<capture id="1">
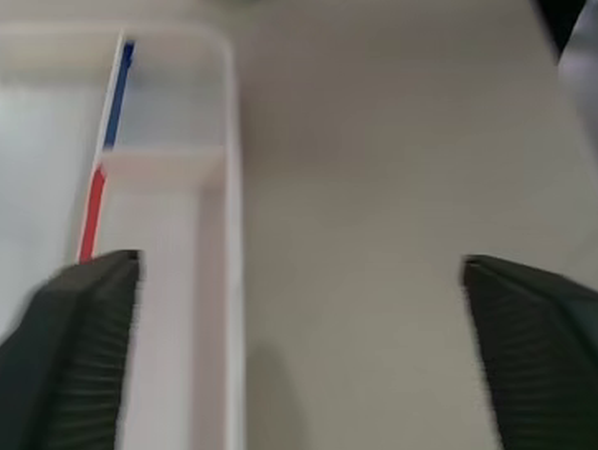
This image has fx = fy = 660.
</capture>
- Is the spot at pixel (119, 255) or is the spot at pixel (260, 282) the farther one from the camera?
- the spot at pixel (260, 282)
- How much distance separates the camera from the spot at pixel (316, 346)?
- approximately 6.5 inches
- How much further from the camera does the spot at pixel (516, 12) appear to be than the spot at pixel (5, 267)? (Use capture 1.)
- approximately 4.2 inches
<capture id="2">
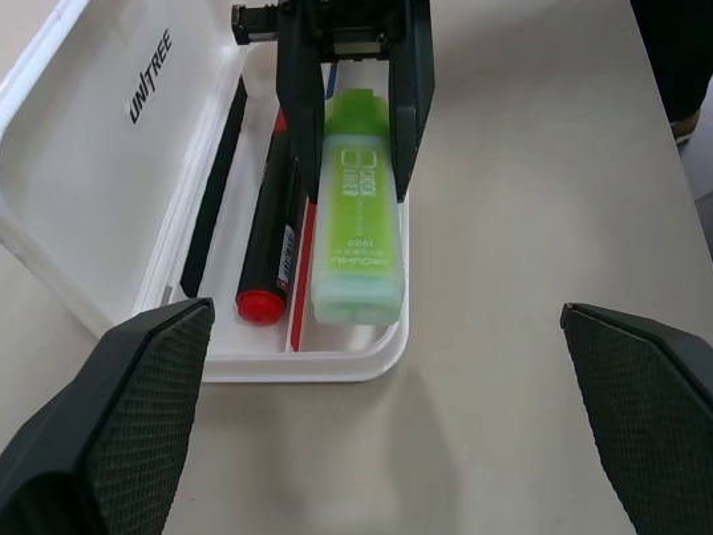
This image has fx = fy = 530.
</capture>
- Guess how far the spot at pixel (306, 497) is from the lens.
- approximately 6.3 inches
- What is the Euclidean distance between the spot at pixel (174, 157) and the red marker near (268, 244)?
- approximately 2.3 inches
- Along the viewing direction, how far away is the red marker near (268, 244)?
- approximately 7.9 inches
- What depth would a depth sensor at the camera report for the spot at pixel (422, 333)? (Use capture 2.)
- approximately 7.4 inches
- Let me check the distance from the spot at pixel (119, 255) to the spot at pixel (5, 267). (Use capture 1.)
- approximately 3.1 inches
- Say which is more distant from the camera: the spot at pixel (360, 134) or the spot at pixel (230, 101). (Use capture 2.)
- the spot at pixel (230, 101)
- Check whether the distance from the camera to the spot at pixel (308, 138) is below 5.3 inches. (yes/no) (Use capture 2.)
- no
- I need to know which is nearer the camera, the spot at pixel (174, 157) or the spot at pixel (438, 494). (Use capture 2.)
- the spot at pixel (438, 494)
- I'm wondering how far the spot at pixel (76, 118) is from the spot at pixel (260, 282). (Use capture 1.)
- approximately 3.3 inches
